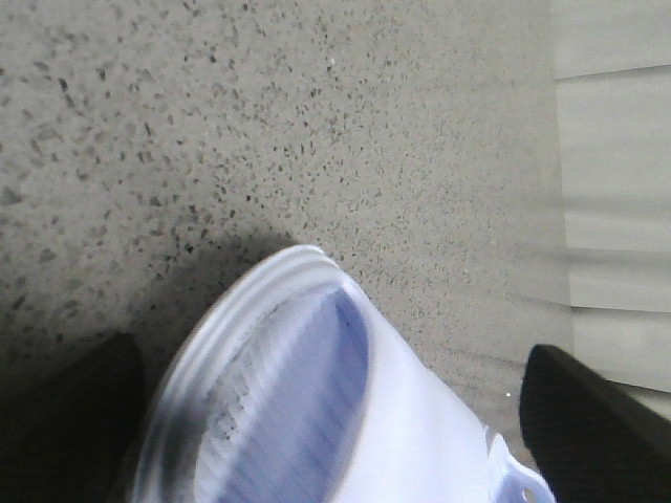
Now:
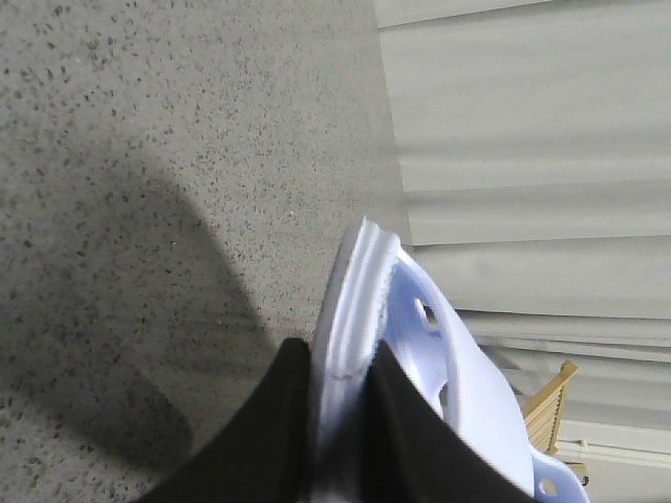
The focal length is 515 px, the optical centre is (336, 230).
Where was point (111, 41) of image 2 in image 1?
[346, 116]
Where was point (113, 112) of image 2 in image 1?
[341, 179]
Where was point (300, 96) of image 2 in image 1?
[482, 154]
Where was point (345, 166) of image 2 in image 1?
[515, 222]
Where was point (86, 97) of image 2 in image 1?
[324, 168]
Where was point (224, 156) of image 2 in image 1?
[417, 215]
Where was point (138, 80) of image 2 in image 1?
[361, 148]
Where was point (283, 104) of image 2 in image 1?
[468, 162]
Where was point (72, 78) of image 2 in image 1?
[317, 151]
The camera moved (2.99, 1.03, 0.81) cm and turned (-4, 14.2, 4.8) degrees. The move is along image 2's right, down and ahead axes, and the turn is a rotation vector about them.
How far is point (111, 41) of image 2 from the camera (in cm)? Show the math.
In image 1: (346, 116)
Lens distortion: small
Without the rotation = (346, 116) rotated by (4, -14.2, -4.8) degrees = (204, 79)
Disparity in x = 204 - 111 = 93 px
Pixels from centre = 204 - 336 = -132 px
Depth = (focal length * move right - pixels from centre * move ahead) / disparity = (515 * 2.99 - (-132) * 0.81) / 93 = (1539.85 - (-106.92)) / 93 = 1646.77 / 93 = 17.7 cm
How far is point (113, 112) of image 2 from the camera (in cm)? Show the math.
In image 1: (341, 179)
Lens distortion: small
Without the rotation = (341, 179) rotated by (4, -14.2, -4.8) degrees = (204, 145)
Disparity in x = 204 - 113 = 91 px
Pixels from centre = 204 - 336 = -132 px
Depth = (focal length * move right - pixels from centre * move ahead) / disparity = (515 * 2.99 - (-132) * 0.81) / 91 = (1539.85 - (-106.92)) / 91 = 1646.77 / 91 = 18.1 cm
